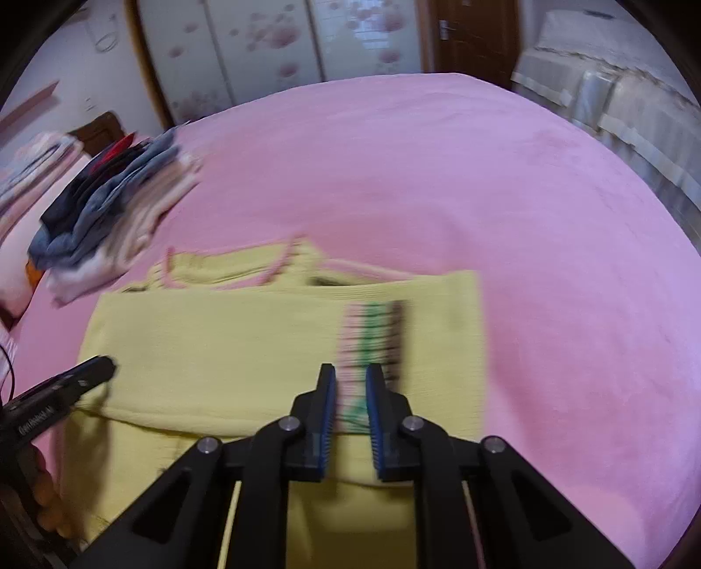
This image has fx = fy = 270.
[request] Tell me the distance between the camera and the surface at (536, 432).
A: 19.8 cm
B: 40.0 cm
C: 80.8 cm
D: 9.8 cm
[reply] D
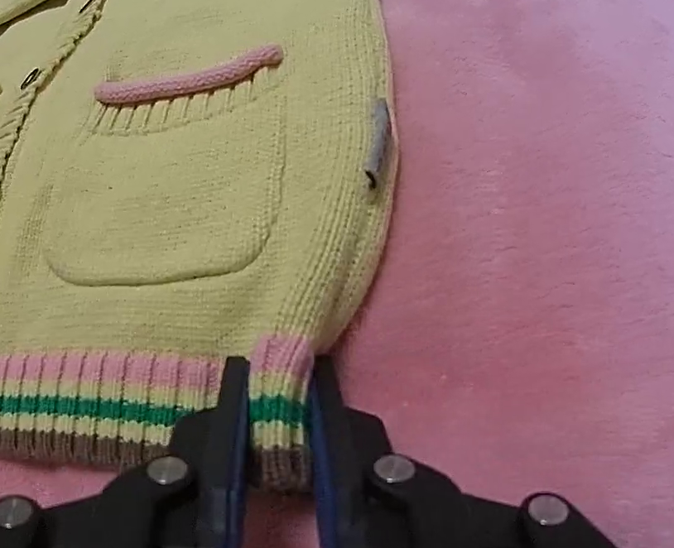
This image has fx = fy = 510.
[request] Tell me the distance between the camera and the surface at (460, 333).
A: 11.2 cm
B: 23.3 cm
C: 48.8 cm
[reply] A
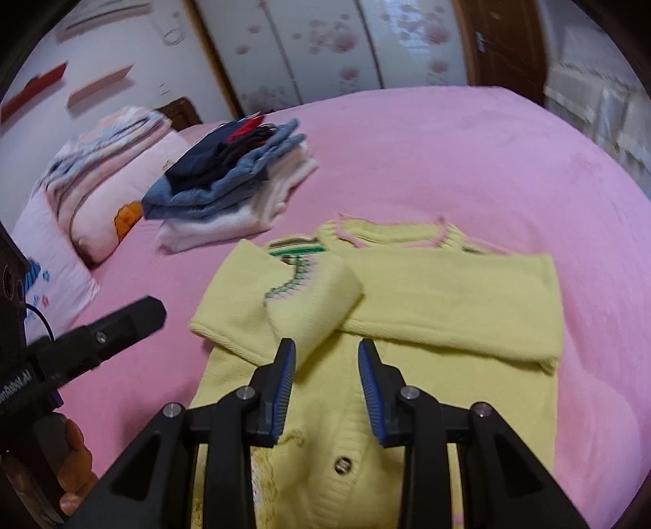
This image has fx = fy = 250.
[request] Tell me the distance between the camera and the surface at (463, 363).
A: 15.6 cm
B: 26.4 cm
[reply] A
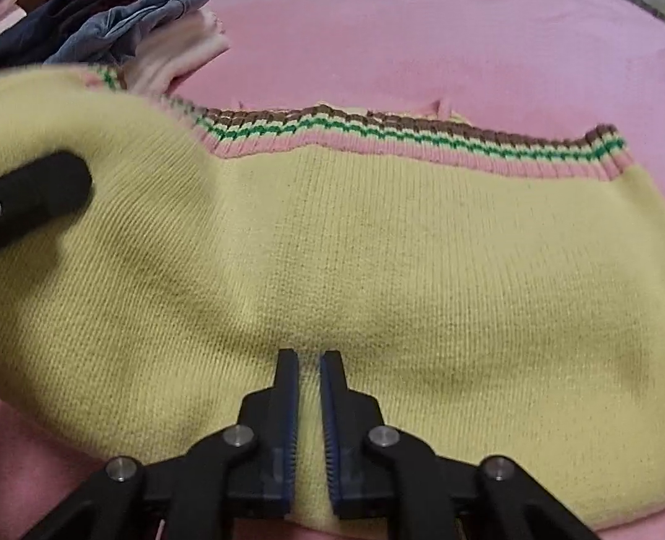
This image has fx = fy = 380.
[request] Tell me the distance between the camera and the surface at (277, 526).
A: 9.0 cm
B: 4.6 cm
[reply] A
